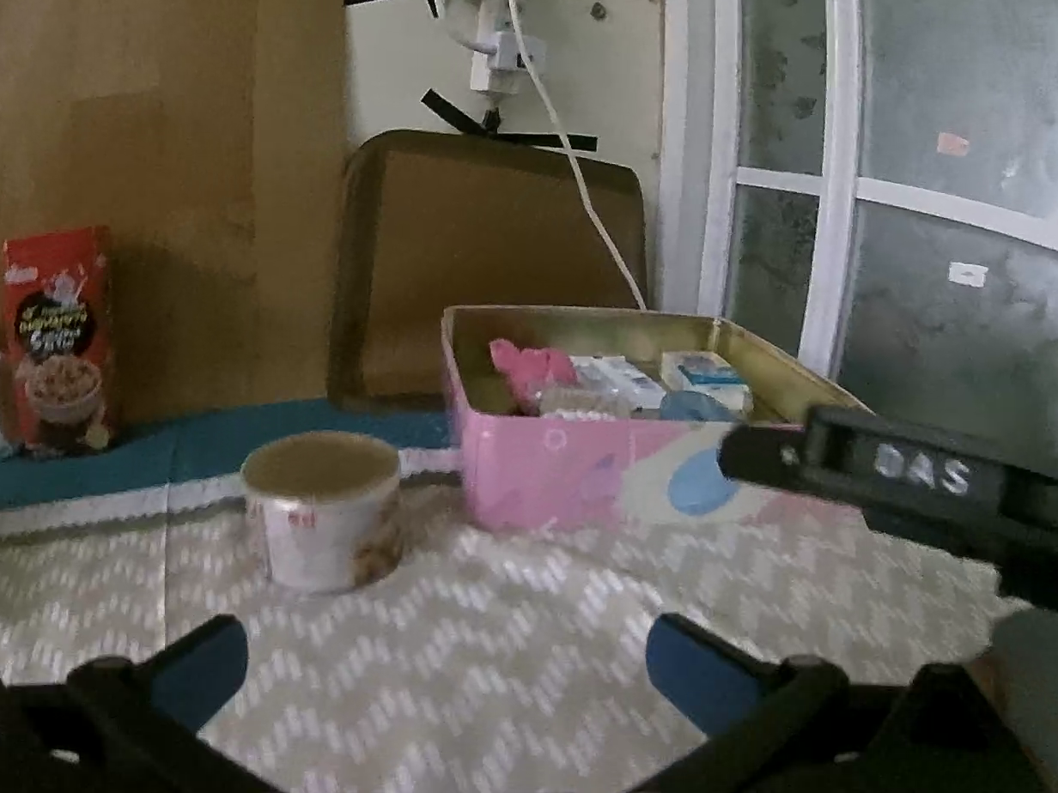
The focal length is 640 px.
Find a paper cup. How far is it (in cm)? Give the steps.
Pixel: (325, 522)
Opposite edges: (255, 523), (397, 499)
Size in the image = sqrt((397 - 255)**2 + (523 - 499)**2) = 144 px
Actual size ~ 7.1 cm
Depth = focal length * actual size / size in the image = 640 * 7.1 / 144 = 31.6 cm
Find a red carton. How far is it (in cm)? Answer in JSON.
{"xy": [58, 342], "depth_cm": 42.6}
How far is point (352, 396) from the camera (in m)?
0.602
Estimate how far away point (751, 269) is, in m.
0.685
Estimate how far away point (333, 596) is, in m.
0.309
